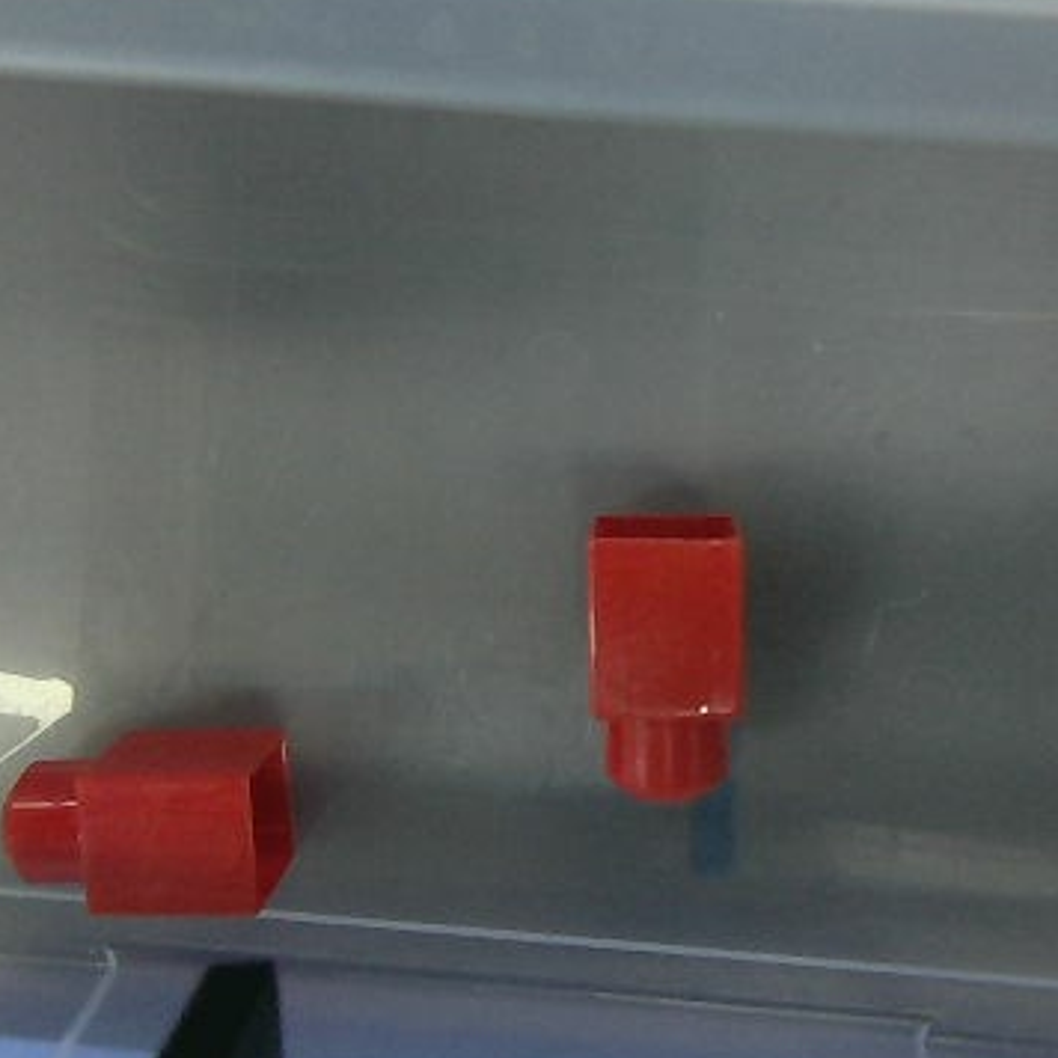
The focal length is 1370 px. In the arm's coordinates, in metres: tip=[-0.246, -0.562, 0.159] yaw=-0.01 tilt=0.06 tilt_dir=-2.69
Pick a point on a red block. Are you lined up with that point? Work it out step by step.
Red block: at (664, 575)
Spot straight below the gripper: (689, 697)
Gap right in the image ~ -0.005 m
Gap up in the image ~ 0.025 m
Image right, in the arm's axes = (cos(yaw), sin(yaw)) = (cos(-0.01), sin(-0.01)) = (1.000, -0.010)
Image up, in the arm's axes = (-sin(yaw), cos(yaw)) = (0.010, 1.000)
Move = gap right * image right + gap up * image up = -0.005 * (1.000, -0.010) + 0.025 * (0.010, 1.000) = (-0.005, 0.025) m
Goal = tip + move = (-0.246, -0.562) + (-0.005, 0.025) = (-0.251, -0.537) m
Distance to move = sqrt((-0.005)**2 + 0.025**2) = 0.025 m
Lined up (within 0.02 m)? 0.025 >= 0.02, so no
